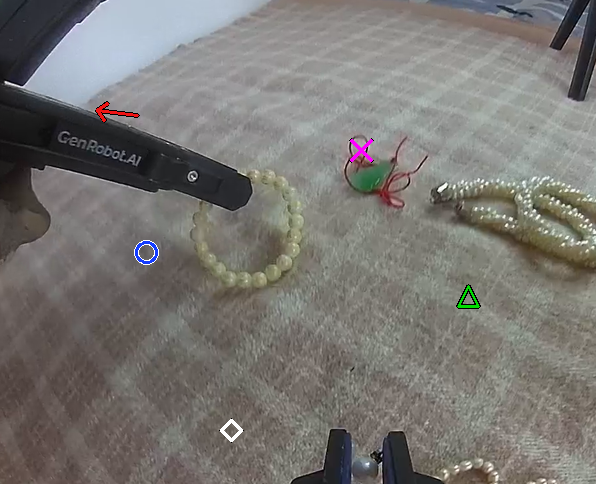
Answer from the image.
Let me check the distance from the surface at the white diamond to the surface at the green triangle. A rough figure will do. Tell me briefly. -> Estimated: 12 cm.
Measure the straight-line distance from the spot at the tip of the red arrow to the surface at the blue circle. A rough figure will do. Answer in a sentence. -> I get 29 cm.
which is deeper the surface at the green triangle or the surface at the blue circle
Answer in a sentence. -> The surface at the blue circle is more distant.
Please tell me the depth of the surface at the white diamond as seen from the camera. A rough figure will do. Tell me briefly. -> 15 cm or so.
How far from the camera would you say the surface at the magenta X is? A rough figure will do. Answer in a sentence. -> That's 26 cm.
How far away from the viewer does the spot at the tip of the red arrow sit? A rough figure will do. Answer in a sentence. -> That's 43 cm.
